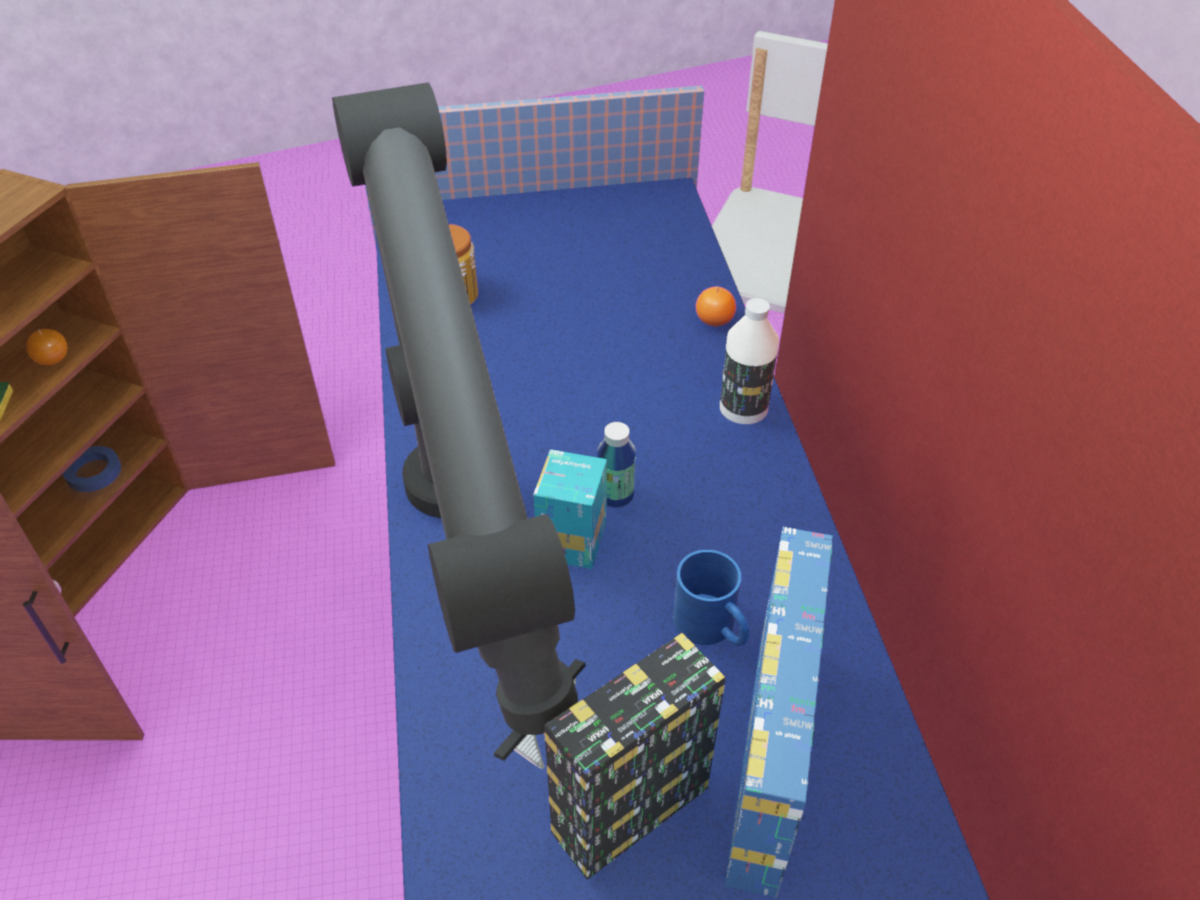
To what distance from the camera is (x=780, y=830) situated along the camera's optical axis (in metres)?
0.96

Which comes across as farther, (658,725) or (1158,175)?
(1158,175)

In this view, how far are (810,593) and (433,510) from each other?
0.53 metres

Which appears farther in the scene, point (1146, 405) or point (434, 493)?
point (434, 493)

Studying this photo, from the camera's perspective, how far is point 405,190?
1.09 m

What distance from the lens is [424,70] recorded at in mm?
3652

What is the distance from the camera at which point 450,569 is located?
0.87 metres

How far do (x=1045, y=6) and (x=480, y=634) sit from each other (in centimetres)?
90.9

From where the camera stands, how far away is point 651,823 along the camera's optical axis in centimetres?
109.2

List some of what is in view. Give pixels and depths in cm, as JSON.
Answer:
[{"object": "bottle", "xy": [749, 365], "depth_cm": 143.7}]

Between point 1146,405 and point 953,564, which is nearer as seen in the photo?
point 1146,405

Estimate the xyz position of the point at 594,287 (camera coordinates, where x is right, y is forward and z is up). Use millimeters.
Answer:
(-9, 1728, 259)

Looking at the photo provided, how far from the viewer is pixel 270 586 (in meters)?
2.39

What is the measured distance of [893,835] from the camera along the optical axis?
110.5 centimetres

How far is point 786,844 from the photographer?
976mm

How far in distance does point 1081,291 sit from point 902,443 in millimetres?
563

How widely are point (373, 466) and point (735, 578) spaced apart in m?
1.57

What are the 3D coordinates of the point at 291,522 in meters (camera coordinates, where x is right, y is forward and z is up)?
(-0.717, 2.521, -0.169)
